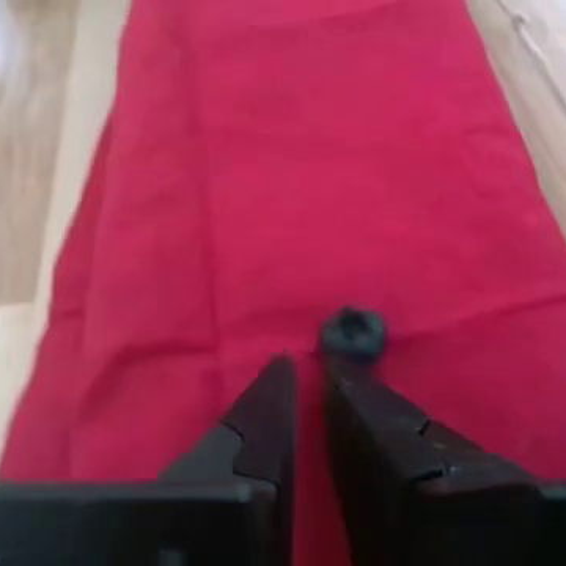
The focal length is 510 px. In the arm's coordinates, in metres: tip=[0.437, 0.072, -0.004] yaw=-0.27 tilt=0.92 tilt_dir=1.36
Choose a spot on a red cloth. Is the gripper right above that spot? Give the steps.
Red cloth: at (312, 186)
Going straight down, the gripper lands at: (309, 383)
Offset right in the picture ≈ 0.004 m
Offset up in the picture ≈ 0.058 m
Picture right, in the arm's axes = (cos(yaw), sin(yaw)) = (cos(-0.27), sin(-0.27)) = (0.964, -0.267)
Picture up, in the arm's axes = (-sin(yaw), cos(yaw)) = (0.267, 0.964)
Move = offset right · picture right + offset up · picture up = 0.004 · (0.964, -0.267) + 0.058 · (0.267, 0.964) = (0.019, 0.055) m
New position = tip + move = (0.437, 0.072) + (0.019, 0.055) = (0.456, 0.127) m
Length of the move = √(0.019² + 0.055²) = 0.058 m
Lined up (within 0.02 m)? 0.058 ≥ 0.02, so no
